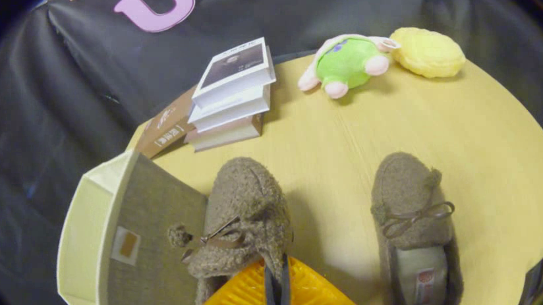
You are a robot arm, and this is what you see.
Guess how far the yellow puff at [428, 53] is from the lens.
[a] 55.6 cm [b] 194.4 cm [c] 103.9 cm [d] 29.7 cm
d
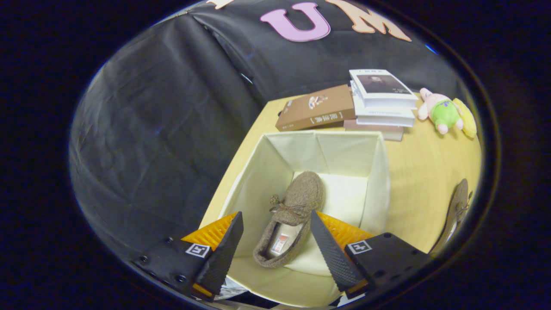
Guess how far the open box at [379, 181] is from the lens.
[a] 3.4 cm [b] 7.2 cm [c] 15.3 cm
c
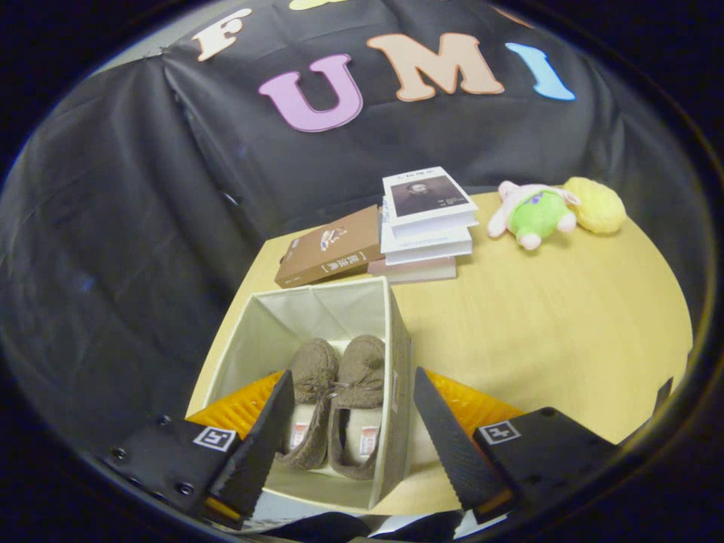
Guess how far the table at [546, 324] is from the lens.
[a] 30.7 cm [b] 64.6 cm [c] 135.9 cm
a
